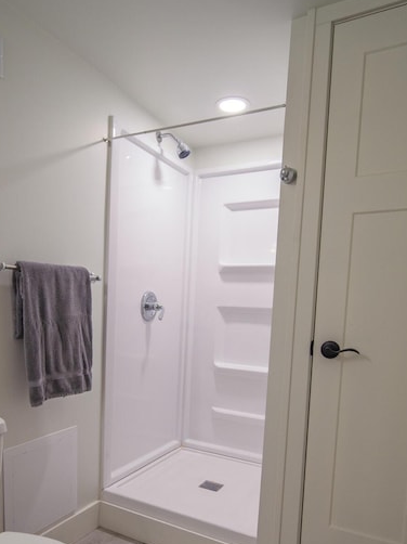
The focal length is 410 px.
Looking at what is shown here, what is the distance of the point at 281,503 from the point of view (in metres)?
1.56

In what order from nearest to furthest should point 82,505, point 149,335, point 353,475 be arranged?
point 353,475 < point 82,505 < point 149,335

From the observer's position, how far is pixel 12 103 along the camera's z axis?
5.41ft

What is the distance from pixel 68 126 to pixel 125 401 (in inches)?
55.9

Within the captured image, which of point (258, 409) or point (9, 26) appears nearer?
point (9, 26)

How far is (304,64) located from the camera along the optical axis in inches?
68.0

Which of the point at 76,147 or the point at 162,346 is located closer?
the point at 76,147

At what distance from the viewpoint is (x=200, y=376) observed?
9.51ft

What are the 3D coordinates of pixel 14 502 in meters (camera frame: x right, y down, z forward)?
(-0.77, 0.94, 1.51)

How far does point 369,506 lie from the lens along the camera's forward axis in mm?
1469

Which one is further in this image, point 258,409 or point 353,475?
point 258,409

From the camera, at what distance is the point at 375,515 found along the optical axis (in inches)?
57.5

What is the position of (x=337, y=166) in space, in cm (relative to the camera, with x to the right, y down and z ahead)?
(48, -37, 164)

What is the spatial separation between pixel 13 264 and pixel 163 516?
136 centimetres

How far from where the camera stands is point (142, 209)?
2.42 m

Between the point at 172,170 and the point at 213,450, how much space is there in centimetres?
189

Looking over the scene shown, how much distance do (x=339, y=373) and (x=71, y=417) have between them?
121 cm

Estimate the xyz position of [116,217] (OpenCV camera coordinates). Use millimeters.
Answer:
(-457, -268, 2167)

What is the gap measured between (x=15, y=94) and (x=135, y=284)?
1.07 metres

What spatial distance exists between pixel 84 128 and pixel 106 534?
200cm

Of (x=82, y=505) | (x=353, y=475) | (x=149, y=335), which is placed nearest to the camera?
(x=353, y=475)

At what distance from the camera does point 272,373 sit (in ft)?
5.40

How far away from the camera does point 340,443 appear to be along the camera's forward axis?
1.53 metres
